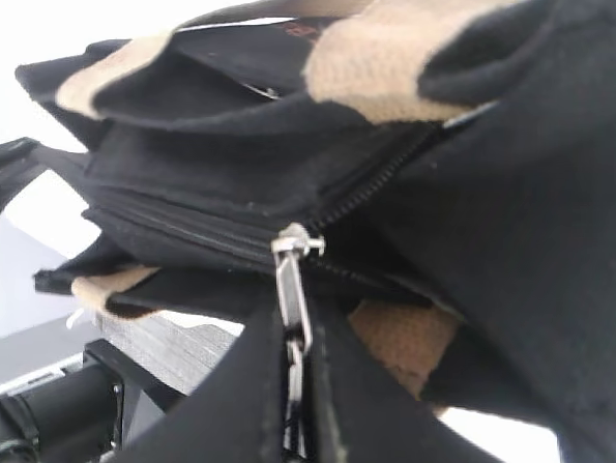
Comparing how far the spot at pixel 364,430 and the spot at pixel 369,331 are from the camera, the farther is the spot at pixel 369,331.
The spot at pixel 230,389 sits 0.076 metres from the camera.
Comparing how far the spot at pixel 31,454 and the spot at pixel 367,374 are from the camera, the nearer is the spot at pixel 367,374.
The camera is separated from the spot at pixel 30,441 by 0.514 metres.
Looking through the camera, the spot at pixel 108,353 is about 0.594 metres away.
